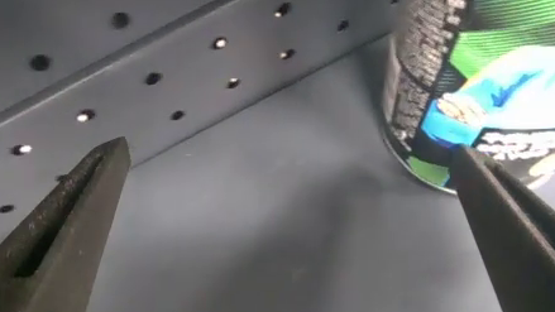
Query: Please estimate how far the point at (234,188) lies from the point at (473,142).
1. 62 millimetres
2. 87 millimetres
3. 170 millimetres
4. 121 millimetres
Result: 2.
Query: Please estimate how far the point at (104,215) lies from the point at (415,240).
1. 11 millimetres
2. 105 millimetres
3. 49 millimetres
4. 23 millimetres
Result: 2.
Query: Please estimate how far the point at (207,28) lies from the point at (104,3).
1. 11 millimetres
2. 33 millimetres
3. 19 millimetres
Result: 2.
